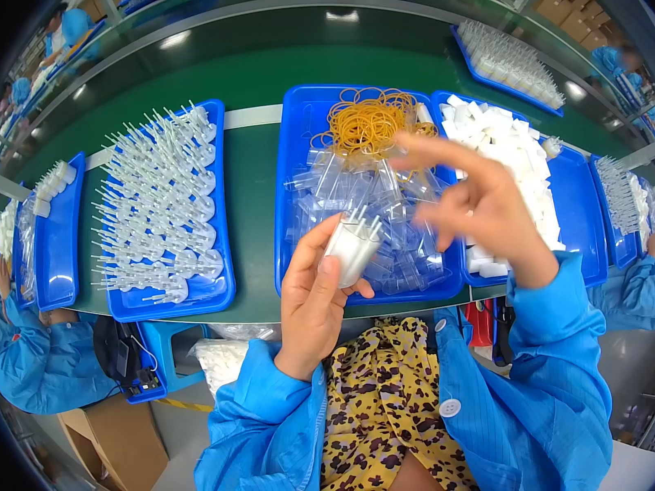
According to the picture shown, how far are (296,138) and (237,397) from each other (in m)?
0.354

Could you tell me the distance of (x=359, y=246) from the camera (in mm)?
200

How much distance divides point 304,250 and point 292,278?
0.027 meters

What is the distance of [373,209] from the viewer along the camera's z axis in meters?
0.307

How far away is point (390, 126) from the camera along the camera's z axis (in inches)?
12.89

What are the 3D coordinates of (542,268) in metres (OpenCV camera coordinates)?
(0.185, 0.020, 0.158)

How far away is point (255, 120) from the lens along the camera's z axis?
36.0 cm

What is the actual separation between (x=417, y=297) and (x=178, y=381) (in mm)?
850

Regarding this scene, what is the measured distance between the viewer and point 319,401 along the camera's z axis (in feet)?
0.668

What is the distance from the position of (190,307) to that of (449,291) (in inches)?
14.08

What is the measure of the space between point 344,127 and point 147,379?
0.894 metres

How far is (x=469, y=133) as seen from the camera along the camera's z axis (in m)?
0.327

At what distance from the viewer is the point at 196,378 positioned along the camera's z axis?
0.803 m

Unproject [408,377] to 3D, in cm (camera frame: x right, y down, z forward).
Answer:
(7.7, 13.0, 21.3)

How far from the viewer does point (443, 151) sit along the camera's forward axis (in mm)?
144

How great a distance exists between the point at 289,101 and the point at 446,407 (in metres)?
0.431

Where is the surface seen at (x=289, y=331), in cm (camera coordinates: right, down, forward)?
(-3.5, 7.6, 21.5)

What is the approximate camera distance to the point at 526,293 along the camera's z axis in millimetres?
186
